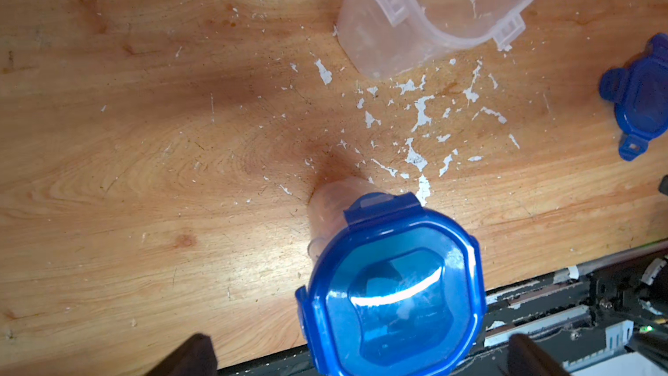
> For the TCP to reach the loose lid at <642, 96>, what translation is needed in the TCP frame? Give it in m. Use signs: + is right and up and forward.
[0.31, 0.02, 0.26]
